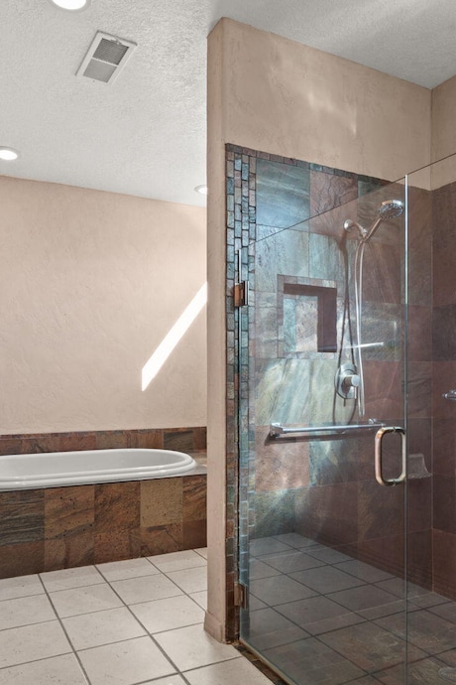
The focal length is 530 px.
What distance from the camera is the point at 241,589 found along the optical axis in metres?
2.10

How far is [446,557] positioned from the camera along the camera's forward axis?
1456 millimetres

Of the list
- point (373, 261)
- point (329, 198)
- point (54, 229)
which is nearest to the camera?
point (373, 261)

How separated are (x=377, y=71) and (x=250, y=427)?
6.07 feet

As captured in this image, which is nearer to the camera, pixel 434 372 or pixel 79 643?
pixel 434 372

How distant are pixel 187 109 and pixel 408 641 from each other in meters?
2.77

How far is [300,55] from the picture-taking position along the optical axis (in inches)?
98.1

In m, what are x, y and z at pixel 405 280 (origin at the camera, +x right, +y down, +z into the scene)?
(0.51, -0.17, 1.59)

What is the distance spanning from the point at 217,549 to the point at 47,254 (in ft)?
9.36

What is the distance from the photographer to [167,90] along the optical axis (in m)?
2.86

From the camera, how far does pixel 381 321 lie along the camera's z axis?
164 centimetres

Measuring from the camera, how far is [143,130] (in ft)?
10.8

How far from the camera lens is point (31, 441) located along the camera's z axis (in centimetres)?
388

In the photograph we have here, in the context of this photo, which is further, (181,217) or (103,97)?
(181,217)

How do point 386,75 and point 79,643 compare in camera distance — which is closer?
point 79,643

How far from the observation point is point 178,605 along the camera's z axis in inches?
97.1

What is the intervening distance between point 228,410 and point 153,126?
1.94m

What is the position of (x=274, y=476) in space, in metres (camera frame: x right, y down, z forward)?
(0.18, 0.52, 2.04)

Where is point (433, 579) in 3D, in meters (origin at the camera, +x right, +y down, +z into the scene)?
(0.57, 0.66, 1.44)

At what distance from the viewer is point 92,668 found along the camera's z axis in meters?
1.89

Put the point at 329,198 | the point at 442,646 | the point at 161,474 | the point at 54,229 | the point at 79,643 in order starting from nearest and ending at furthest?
the point at 442,646, the point at 79,643, the point at 329,198, the point at 161,474, the point at 54,229

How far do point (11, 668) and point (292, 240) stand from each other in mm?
1944

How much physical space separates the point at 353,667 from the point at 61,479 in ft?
6.48
